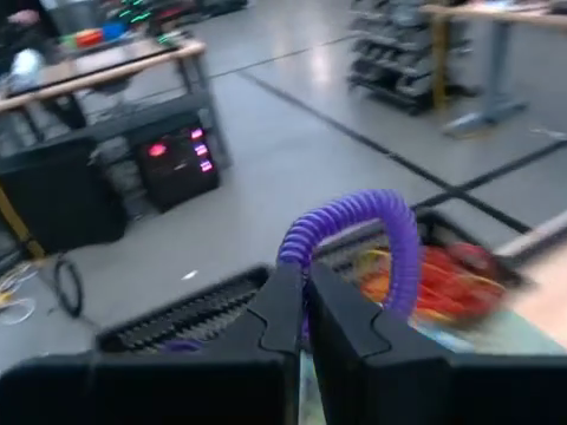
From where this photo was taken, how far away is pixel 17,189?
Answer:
1921 millimeters
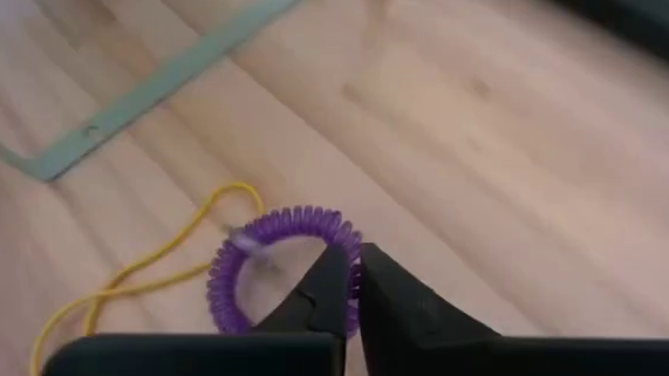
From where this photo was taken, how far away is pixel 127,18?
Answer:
189 millimeters
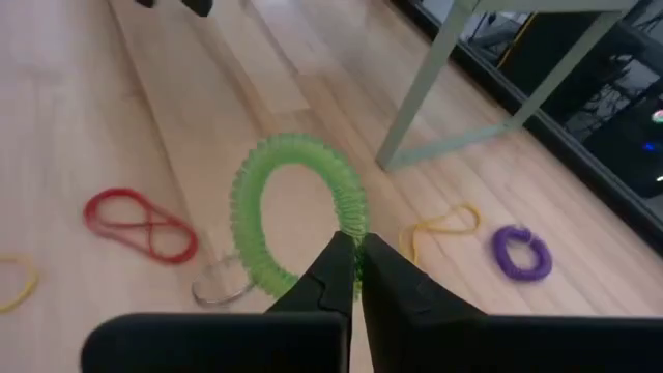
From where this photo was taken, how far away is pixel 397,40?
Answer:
454 millimeters
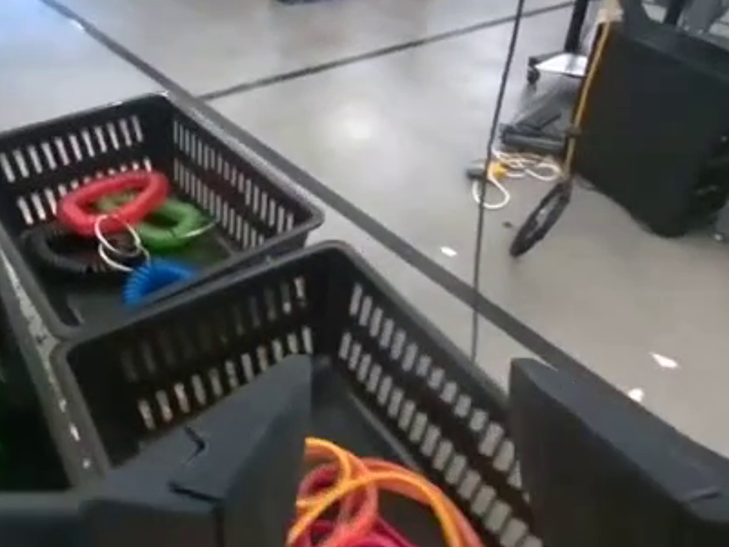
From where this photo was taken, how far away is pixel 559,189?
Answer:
1970 millimeters
